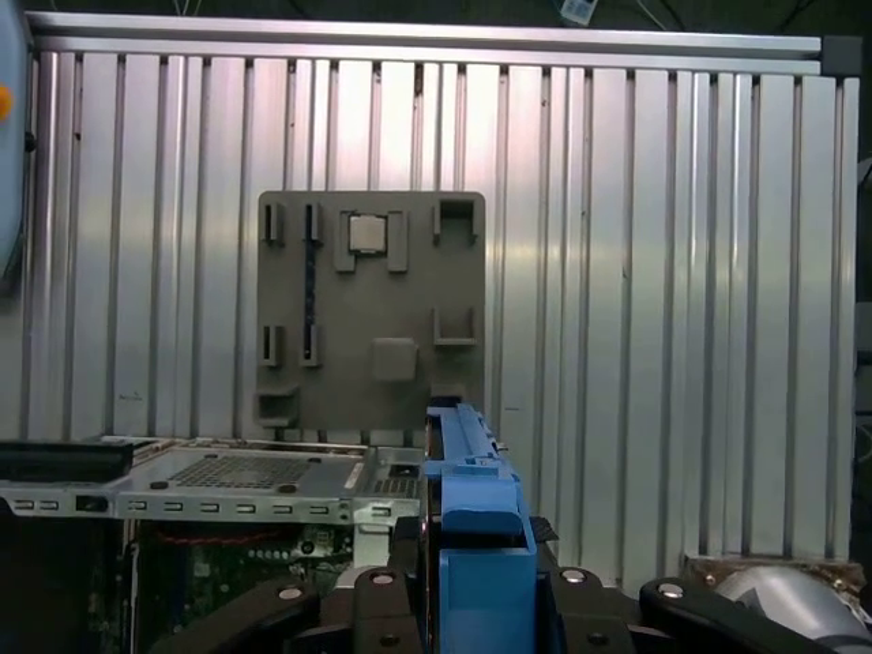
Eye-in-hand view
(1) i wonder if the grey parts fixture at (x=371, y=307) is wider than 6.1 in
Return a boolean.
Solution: True
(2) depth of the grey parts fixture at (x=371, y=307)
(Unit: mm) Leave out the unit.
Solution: 491
